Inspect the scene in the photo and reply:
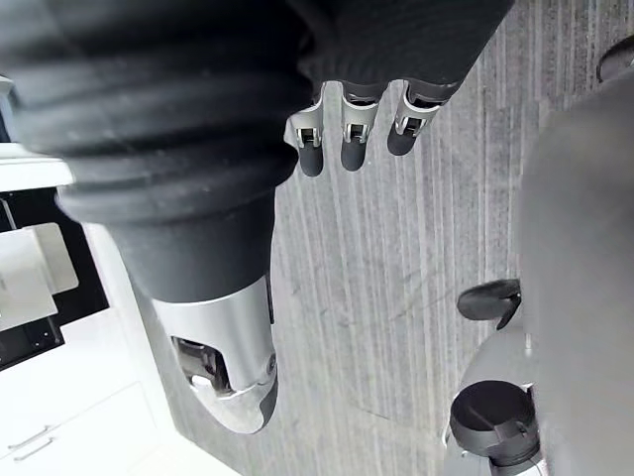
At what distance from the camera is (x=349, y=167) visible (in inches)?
7.65

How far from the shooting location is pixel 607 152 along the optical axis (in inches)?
5.34

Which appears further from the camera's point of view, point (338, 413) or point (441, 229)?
point (338, 413)

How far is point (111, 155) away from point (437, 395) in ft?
2.62

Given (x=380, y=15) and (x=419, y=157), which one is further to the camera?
(x=419, y=157)

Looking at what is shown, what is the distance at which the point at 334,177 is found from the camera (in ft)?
2.35

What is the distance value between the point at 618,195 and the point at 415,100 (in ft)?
0.31

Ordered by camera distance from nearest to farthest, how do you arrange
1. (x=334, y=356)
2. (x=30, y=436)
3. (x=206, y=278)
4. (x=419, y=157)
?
1. (x=206, y=278)
2. (x=419, y=157)
3. (x=334, y=356)
4. (x=30, y=436)

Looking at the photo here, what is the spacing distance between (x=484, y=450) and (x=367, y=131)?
1.004ft

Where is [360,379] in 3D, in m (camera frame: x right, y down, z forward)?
(0.139, 0.360, 0.822)

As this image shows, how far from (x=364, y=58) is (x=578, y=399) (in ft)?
0.57

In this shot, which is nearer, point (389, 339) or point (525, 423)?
point (525, 423)

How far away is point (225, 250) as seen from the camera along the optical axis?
0.06 meters

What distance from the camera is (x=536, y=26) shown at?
1.441ft

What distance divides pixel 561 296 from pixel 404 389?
26.91 inches

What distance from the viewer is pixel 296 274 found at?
2.871 ft

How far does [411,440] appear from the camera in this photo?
2.499 ft

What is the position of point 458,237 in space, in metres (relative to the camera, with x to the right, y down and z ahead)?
(0.285, -0.020, 0.576)

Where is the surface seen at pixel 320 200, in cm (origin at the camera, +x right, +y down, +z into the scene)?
(2.8, -11.9, 75.6)

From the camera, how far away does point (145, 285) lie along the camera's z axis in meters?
0.07

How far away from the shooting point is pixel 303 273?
0.86 metres

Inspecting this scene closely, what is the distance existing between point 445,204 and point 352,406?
2.058 ft

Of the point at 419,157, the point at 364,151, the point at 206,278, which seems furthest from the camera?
the point at 419,157
